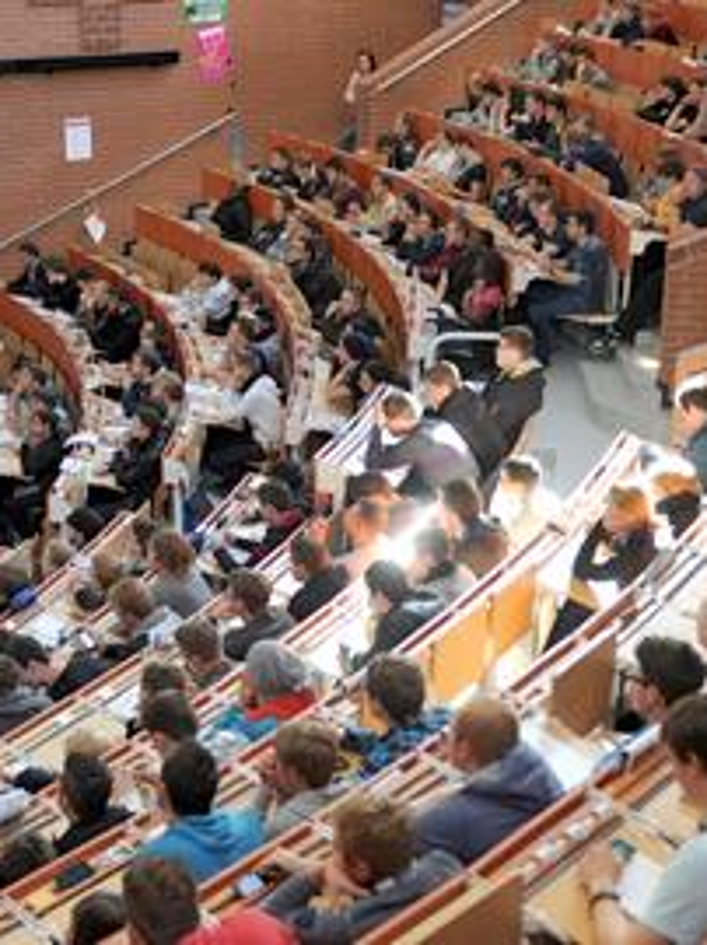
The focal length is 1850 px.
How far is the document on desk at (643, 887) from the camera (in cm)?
410.7
